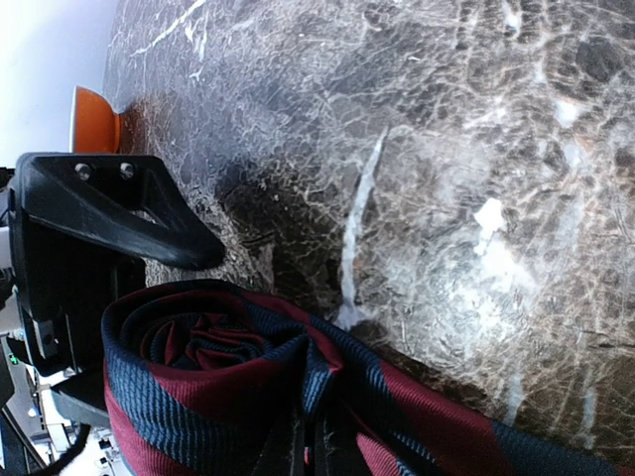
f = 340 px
Range to point (x=457, y=390)?
[a] 0.066 m
[b] 0.039 m
Answer: [a] 0.066 m
I want to know how far point (x=38, y=296) is from the camera.
[a] 0.108 m
[b] 0.168 m
[c] 0.069 m
Answer: [a] 0.108 m
depth check: point (x=281, y=183) vs point (x=373, y=204), which is farther
[a] point (x=281, y=183)
[b] point (x=373, y=204)
Answer: [a] point (x=281, y=183)
Determine whether point (x=476, y=199) or point (x=152, y=339) is closer to the camera.
[a] point (x=476, y=199)
[b] point (x=152, y=339)
Answer: [a] point (x=476, y=199)
Determine the distance from point (x=457, y=390) to point (x=152, y=339).
[a] 0.178 m
[b] 0.391 m
[c] 0.037 m
[d] 0.081 m
Answer: [d] 0.081 m
Point (x=324, y=358) — depth?
[a] 0.044 m
[b] 0.079 m
Answer: [b] 0.079 m
From point (x=373, y=204), how far is point (x=38, y=296)?
[a] 0.134 m
[b] 0.070 m
Answer: [a] 0.134 m
